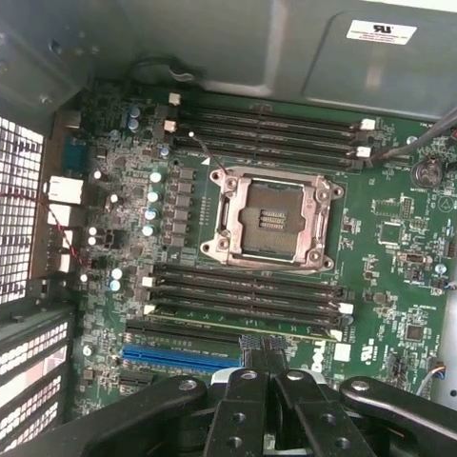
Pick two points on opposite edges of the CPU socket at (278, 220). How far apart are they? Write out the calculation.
Real span ≈ 8.4 cm
Edge pixels: (217, 214), (327, 226)
Span in pixels = √((327 − 217)² + (226 − 214)²) = 111 px
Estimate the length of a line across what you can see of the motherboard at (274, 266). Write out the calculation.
Real span ≈ 28.6 cm
Edge pixels: (82, 248), (446, 282)
Span in pixels = √((446 − 82)² + (282 − 248)²) = 366 px
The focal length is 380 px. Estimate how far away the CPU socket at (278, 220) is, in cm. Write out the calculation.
Distance from the camera = focal length × real span ÷ span in pixels = 380 × 8.4 ÷ 111 = 28.8 cm
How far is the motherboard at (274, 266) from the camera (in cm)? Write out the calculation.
Distance from the camera = focal length × real span ÷ span in pixels = 380 × 28.6 ÷ 366 = 29.7 cm
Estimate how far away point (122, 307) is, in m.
0.29
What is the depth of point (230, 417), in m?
0.08
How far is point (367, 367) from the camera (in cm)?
29.3
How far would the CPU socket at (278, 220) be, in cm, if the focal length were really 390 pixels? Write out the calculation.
Distance from the camera = focal length × real span ÷ span in pixels = 390 × 8.4 ÷ 111 = 29.5 cm
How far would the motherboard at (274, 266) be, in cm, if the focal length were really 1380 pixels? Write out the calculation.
Distance from the camera = focal length × real span ÷ span in pixels = 1380 × 28.6 ÷ 366 = 107.8 cm
